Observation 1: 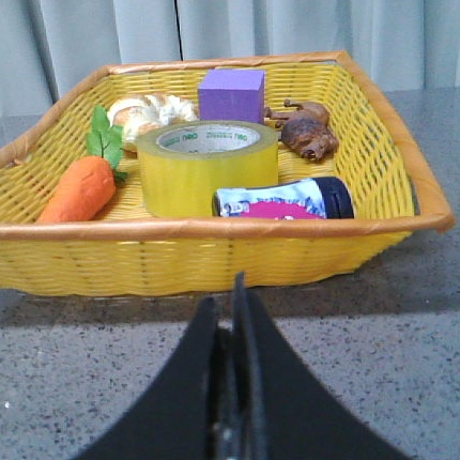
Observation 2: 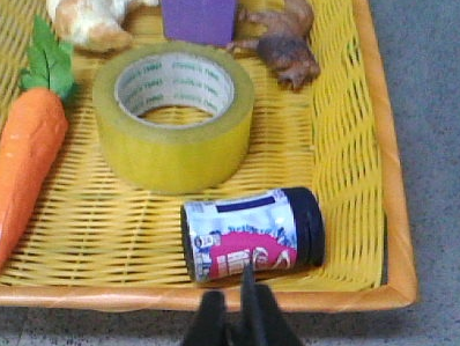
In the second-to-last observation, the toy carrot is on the left.
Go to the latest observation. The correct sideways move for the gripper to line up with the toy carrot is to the left.
